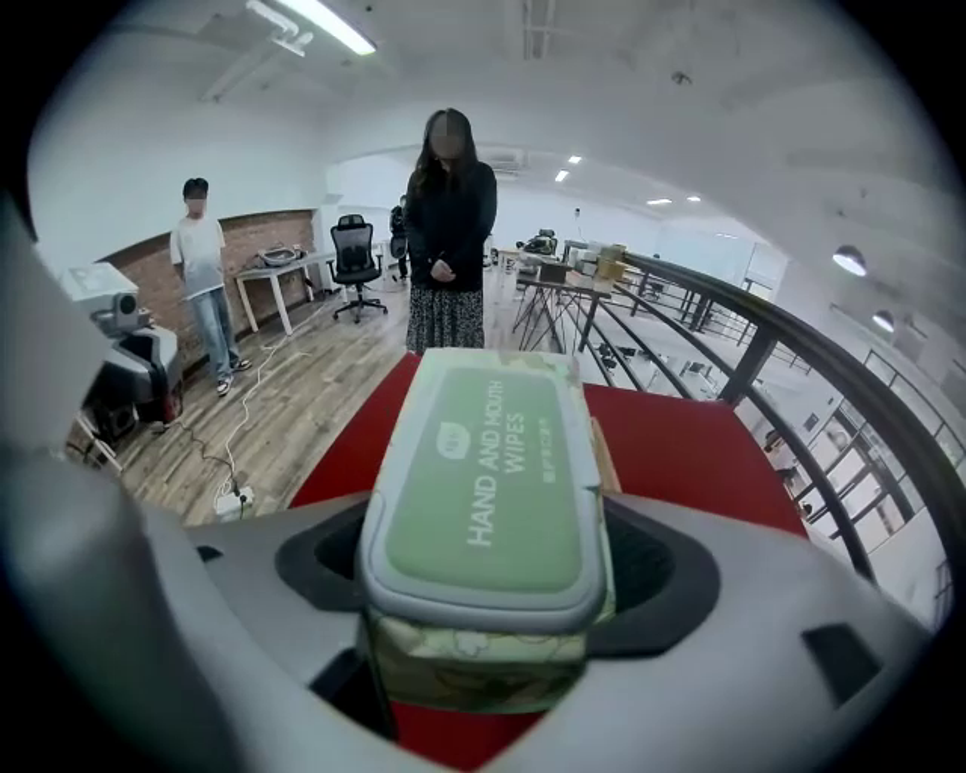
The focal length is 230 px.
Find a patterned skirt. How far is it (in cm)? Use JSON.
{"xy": [446, 320], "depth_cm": 118.9}
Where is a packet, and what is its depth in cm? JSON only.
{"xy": [485, 485], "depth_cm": 8.3}
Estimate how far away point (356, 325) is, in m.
2.406
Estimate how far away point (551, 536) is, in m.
0.066
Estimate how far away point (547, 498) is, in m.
0.077
